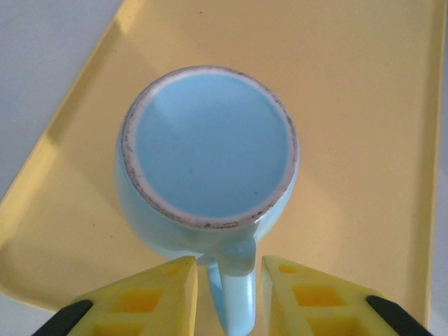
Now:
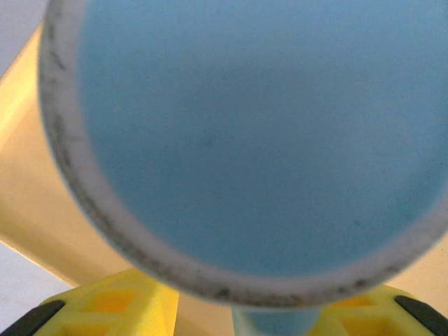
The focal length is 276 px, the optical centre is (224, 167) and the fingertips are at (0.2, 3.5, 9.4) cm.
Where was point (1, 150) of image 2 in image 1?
[16, 231]
